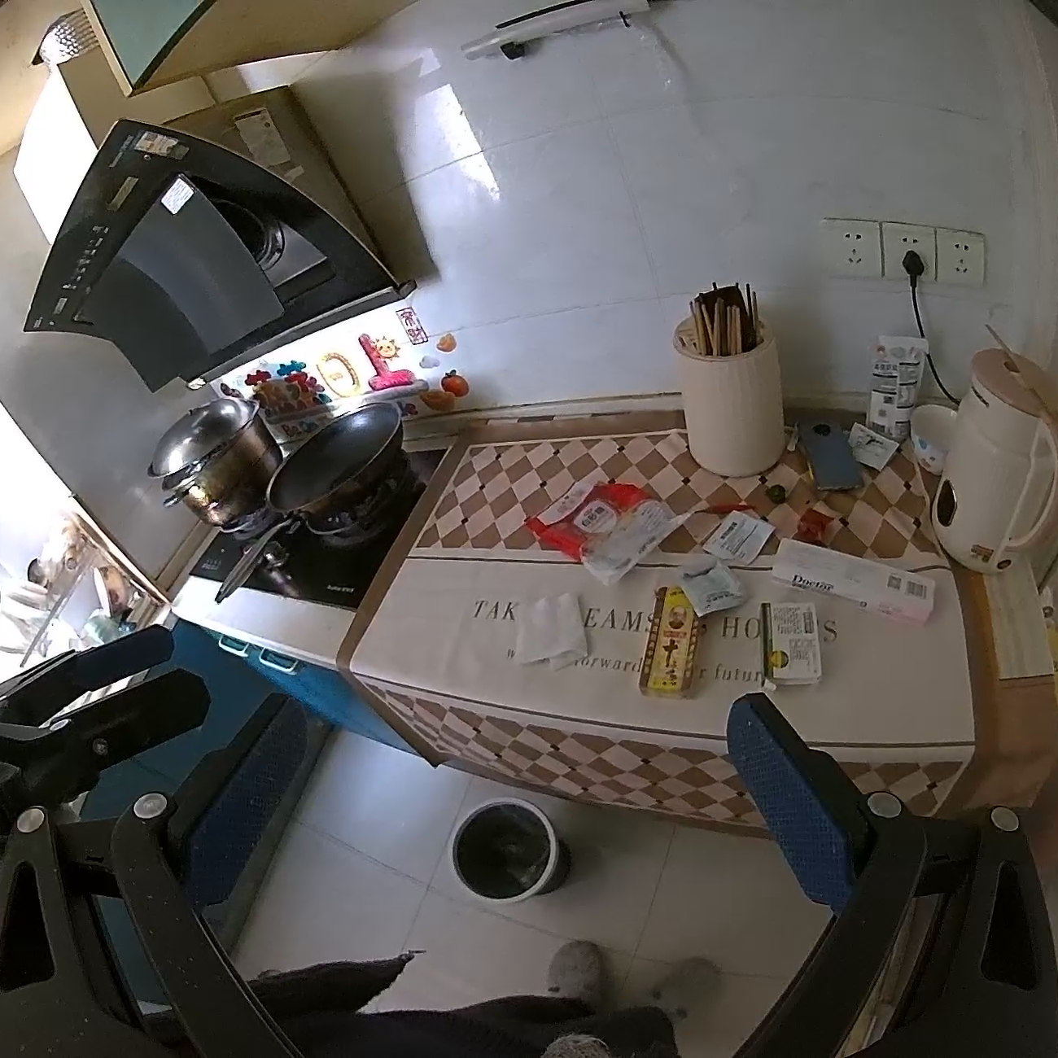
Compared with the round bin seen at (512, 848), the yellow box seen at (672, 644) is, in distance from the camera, closer.
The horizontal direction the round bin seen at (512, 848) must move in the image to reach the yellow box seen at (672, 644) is right.
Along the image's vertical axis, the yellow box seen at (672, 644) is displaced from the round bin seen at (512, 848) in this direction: up.
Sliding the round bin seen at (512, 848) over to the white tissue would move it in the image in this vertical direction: up.
